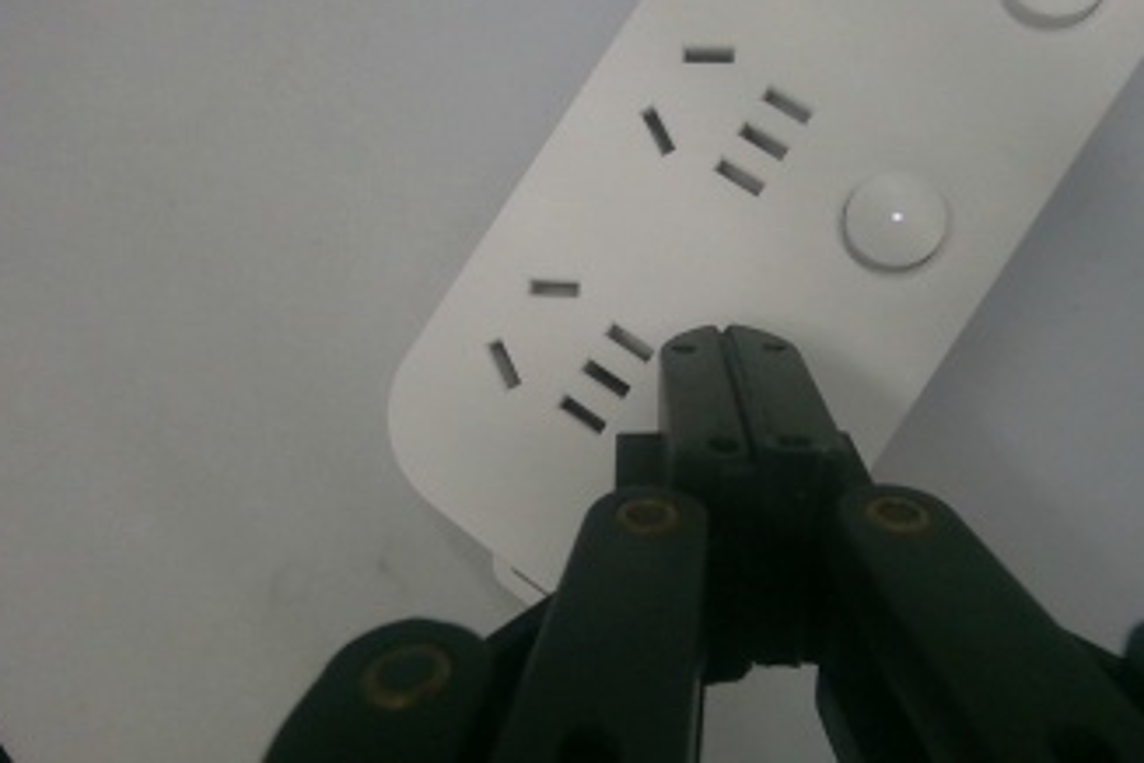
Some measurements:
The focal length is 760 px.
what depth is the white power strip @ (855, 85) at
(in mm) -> The white power strip @ (855, 85) sits about 111mm away.
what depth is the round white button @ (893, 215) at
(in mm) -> The round white button @ (893, 215) sits about 108mm away.
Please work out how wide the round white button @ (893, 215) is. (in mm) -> Just about 14mm.
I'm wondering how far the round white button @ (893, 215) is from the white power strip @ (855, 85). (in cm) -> approx 2.0cm
